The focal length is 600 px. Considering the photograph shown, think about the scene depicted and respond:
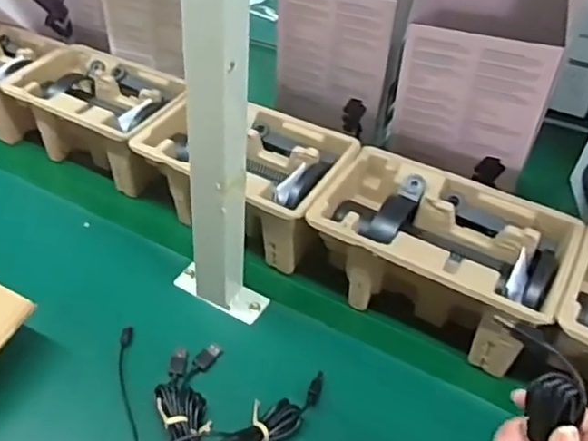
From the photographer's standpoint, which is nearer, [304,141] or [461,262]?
[461,262]

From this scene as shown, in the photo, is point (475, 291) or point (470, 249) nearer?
point (475, 291)

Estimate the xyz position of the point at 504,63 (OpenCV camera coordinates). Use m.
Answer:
(0.212, -0.162, 0.649)

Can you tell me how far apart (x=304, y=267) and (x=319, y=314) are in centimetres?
5.8

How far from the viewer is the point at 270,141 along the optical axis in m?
0.710

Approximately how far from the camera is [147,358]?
579 millimetres

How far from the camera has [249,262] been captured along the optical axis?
67.2 cm

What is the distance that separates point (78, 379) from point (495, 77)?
0.517 m

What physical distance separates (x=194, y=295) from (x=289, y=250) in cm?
11.2

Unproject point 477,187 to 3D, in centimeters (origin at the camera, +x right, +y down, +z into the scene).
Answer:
(18.3, -3.5, 65.0)

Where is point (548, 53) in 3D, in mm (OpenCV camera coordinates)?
(244, -164, 624)

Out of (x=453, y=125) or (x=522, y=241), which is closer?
(x=522, y=241)

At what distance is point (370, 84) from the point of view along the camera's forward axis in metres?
0.770

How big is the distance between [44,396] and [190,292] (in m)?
0.181

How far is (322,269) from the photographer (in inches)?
26.93

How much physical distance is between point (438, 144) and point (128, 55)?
42.6 centimetres

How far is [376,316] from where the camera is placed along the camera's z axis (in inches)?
25.96

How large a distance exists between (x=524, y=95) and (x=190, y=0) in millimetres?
389

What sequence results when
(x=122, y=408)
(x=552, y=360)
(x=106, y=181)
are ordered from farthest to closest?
(x=106, y=181) → (x=552, y=360) → (x=122, y=408)

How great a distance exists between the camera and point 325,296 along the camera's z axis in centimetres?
65.9

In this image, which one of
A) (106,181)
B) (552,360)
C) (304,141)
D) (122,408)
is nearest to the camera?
(122,408)

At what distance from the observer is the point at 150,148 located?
659 mm

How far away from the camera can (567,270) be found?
574 mm
